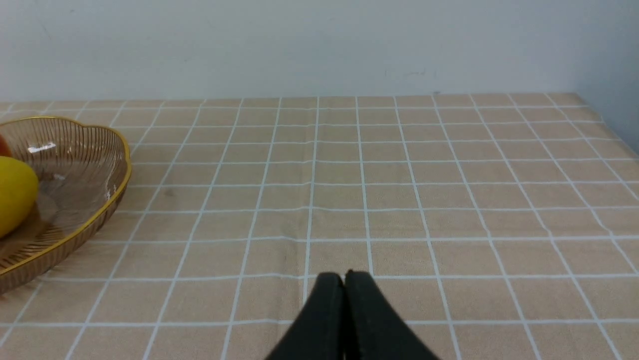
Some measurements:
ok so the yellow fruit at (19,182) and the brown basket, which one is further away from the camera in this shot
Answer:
brown basket
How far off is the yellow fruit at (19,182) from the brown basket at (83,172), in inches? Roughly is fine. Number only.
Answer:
3
